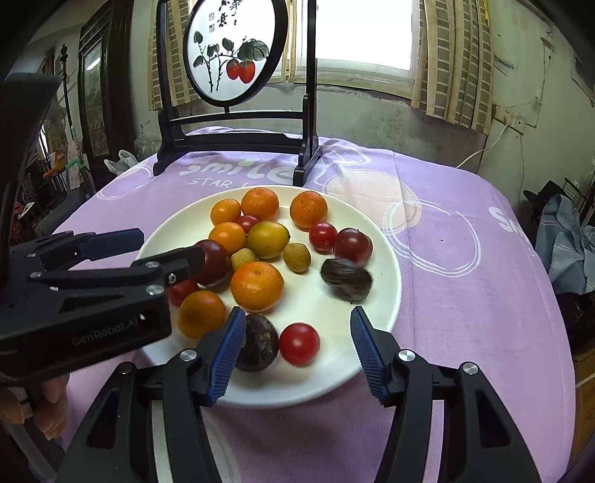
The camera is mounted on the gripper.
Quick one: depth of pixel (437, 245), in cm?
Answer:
The distance between the lens and pixel (437, 245) is 25 cm.
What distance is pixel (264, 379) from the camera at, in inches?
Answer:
Pixel (264, 379) sits 6 in from the camera.
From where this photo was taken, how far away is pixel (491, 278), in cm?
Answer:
The distance from the camera to pixel (491, 278) is 21 cm.
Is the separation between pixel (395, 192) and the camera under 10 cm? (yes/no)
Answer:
no
